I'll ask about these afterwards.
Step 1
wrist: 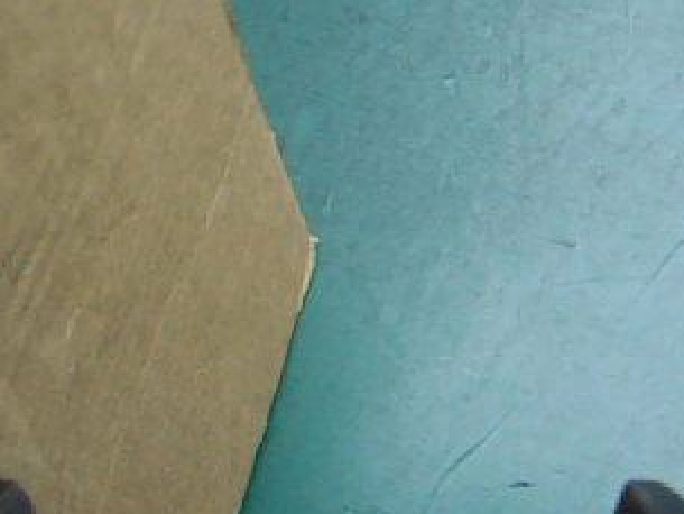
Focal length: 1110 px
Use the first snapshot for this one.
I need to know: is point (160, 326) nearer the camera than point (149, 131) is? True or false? false
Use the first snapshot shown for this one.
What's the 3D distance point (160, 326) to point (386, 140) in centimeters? 11.6
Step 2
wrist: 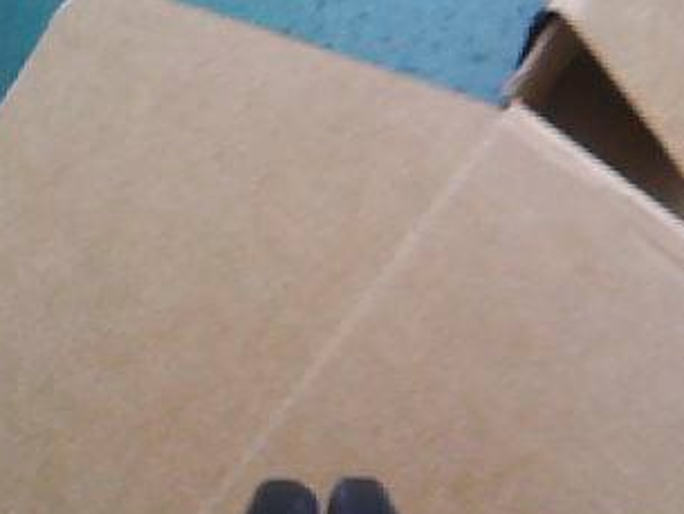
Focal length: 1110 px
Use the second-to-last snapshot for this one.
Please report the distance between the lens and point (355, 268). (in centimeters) 26.3
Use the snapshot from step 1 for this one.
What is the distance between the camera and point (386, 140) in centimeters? 27.0
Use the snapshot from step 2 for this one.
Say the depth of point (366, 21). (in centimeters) 33.7
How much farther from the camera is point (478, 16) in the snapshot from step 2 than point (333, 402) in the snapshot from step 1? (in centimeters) 8.1
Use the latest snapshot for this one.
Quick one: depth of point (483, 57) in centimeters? 33.4
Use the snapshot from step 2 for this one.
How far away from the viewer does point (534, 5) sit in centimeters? 33.7
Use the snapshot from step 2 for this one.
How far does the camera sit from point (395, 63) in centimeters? 33.5
